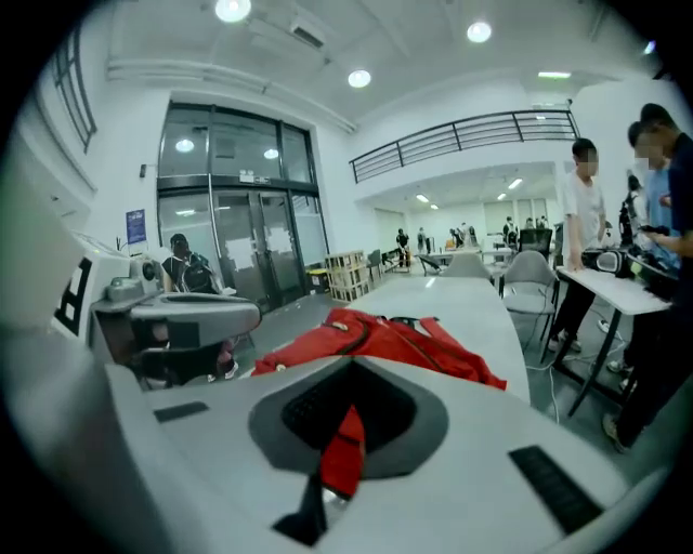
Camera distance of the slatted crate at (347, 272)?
About 2.777 m.

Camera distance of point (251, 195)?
About 2.646 m.

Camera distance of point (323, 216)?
About 3.911 m.

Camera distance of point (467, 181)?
About 3.209 m.

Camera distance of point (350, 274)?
About 2.827 m.

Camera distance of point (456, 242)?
About 4.280 m.

